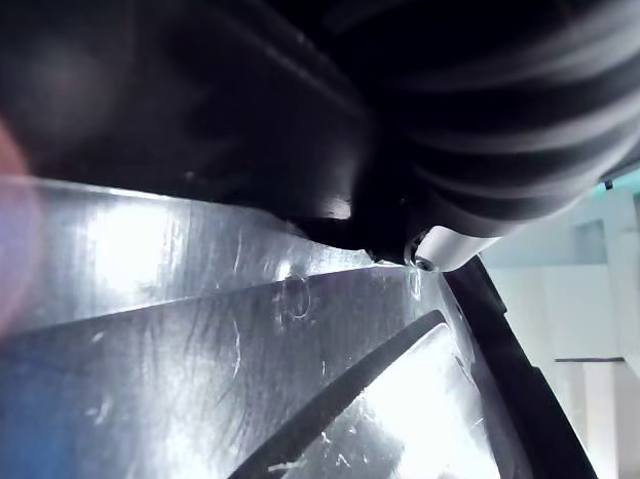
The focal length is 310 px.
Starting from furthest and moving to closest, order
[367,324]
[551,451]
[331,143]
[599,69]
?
[551,451], [367,324], [331,143], [599,69]

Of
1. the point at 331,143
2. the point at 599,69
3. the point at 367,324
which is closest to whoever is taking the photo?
the point at 599,69

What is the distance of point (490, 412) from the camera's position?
0.137 metres

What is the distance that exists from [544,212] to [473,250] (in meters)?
0.019

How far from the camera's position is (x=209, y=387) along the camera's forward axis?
0.209 ft

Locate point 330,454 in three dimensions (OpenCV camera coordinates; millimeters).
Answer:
(3, 56, 79)

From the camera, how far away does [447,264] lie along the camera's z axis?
79 mm

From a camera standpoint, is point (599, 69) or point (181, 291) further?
point (181, 291)

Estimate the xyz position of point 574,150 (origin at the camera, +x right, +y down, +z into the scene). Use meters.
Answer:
(0.037, -0.013, 0.045)

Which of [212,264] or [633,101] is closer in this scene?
[633,101]

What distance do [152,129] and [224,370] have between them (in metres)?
0.049

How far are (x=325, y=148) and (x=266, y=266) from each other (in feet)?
0.106

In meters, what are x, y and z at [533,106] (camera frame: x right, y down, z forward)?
(0.028, -0.018, 0.041)

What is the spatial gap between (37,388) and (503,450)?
0.162 m

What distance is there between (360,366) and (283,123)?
8.0 cm

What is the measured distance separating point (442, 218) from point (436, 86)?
2.8 centimetres

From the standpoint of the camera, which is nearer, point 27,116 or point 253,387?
point 27,116

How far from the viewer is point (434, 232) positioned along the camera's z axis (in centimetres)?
6.9

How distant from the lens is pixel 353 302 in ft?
0.331

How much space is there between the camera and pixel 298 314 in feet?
0.280

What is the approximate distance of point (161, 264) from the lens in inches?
2.25

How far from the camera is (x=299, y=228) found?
0.273ft

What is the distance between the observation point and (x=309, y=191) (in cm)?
7.0
